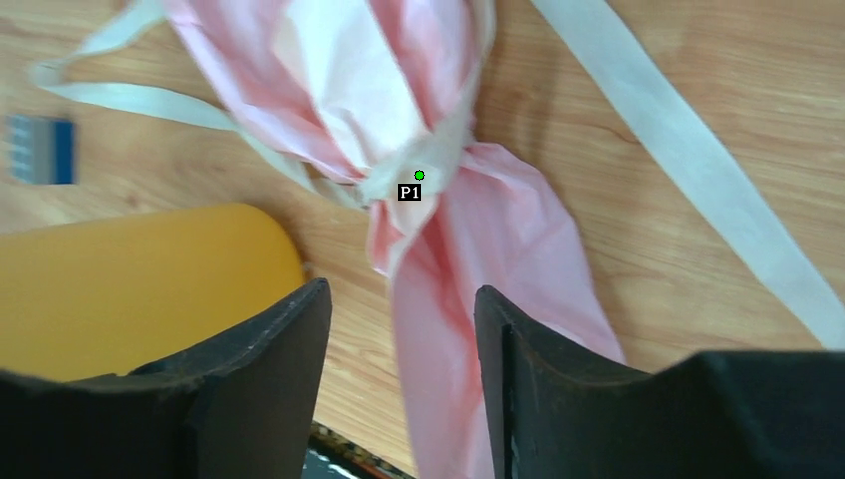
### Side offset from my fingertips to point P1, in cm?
Right 0.6 cm.

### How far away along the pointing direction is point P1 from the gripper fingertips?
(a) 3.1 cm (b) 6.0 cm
b

